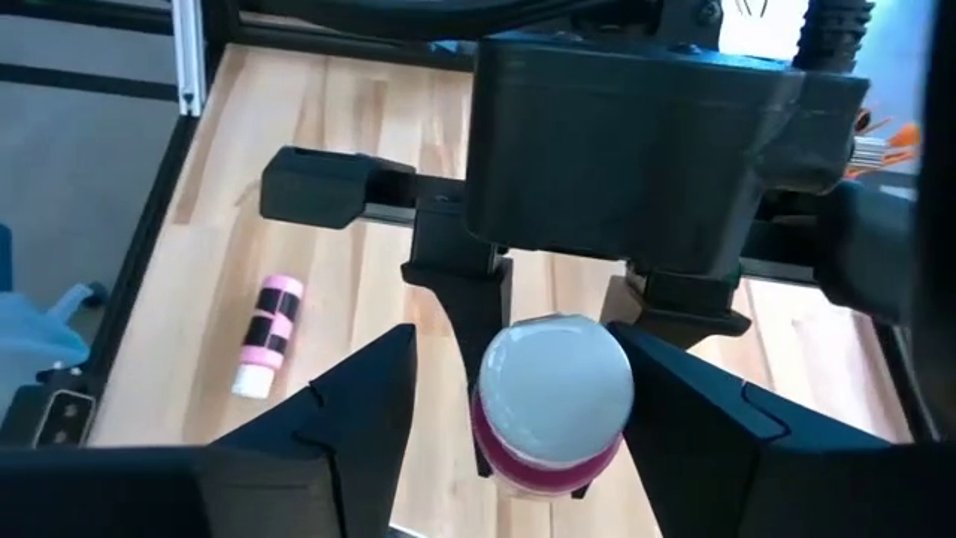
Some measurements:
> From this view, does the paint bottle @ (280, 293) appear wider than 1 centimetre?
Yes
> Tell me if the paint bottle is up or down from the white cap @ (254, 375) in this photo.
up
